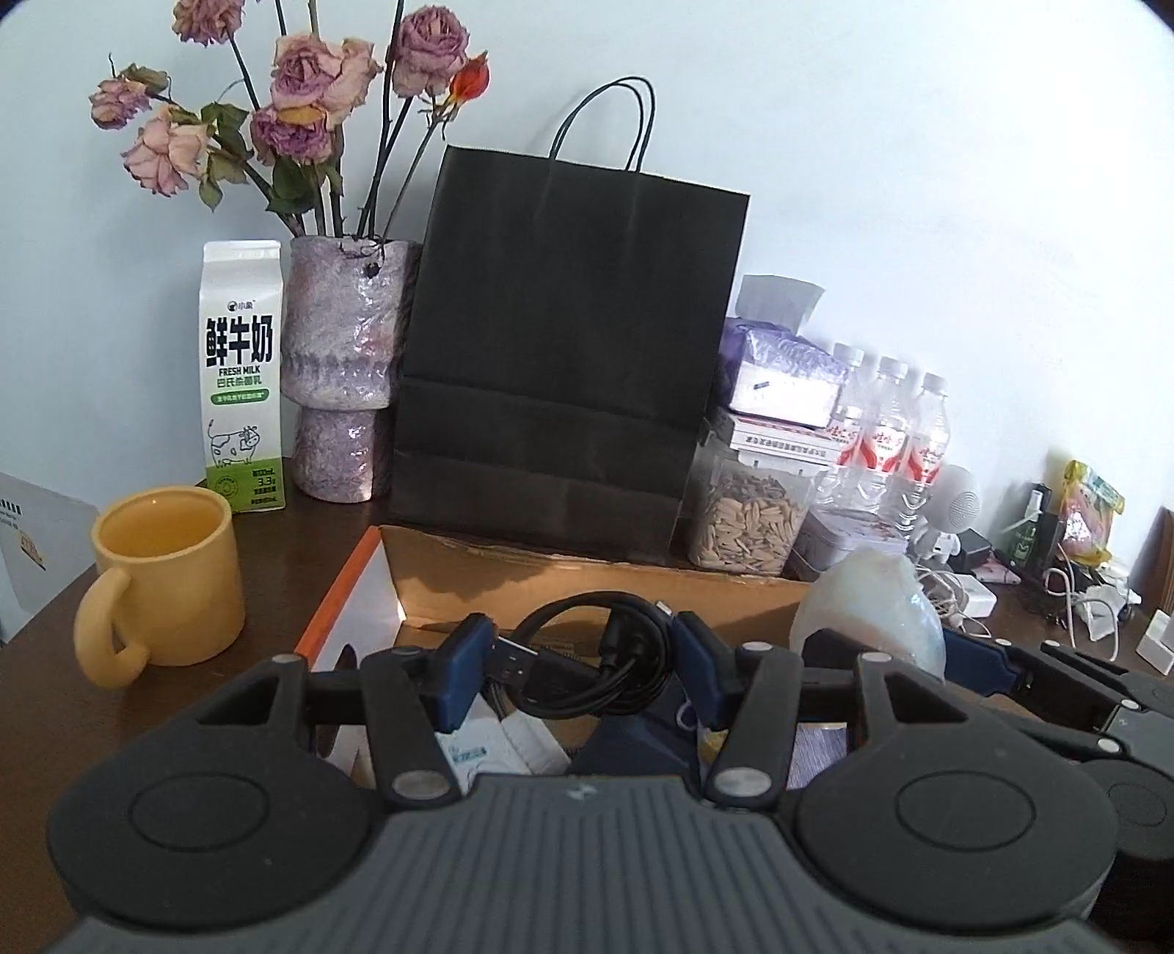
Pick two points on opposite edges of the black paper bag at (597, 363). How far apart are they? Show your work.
Physical size: about 25.1 cm
Edge pixels: (407, 326), (711, 386)
Apparent size = sqrt((711 - 407)^2 + (386 - 326)^2) = 310 px
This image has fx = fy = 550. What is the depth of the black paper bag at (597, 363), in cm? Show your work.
Distance from the camera = focal length * physical size / apparent size = 550 * 25.1 / 310 = 44.5 cm
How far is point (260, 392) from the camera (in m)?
0.39
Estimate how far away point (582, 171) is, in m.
0.39
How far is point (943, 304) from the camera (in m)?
0.51
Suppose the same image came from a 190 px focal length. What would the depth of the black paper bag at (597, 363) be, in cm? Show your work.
Distance from the camera = focal length * physical size / apparent size = 190 * 25.1 / 310 = 15.4 cm
